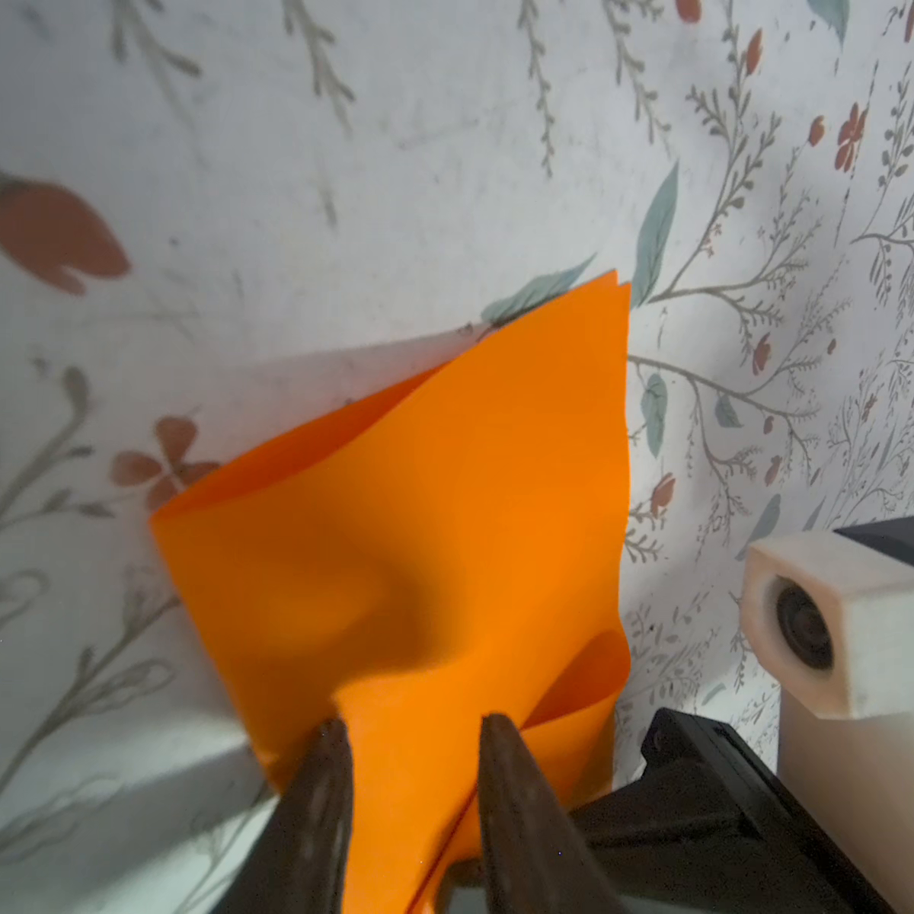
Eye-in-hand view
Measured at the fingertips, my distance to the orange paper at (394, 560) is 3 cm.
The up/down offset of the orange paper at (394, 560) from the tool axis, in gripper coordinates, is 3 cm up.
